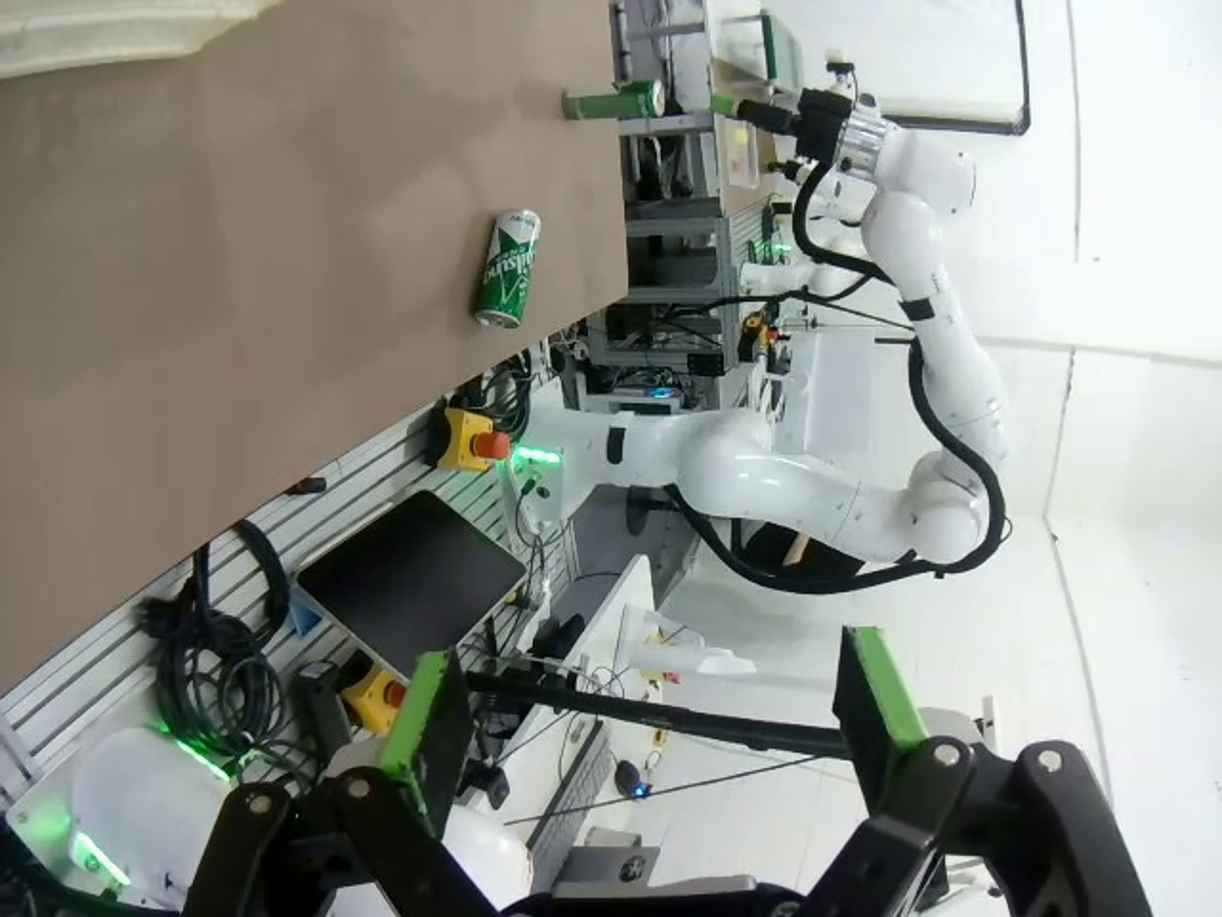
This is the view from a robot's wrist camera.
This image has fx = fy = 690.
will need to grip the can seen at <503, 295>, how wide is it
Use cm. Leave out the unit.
5.3
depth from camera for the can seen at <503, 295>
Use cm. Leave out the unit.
73.0
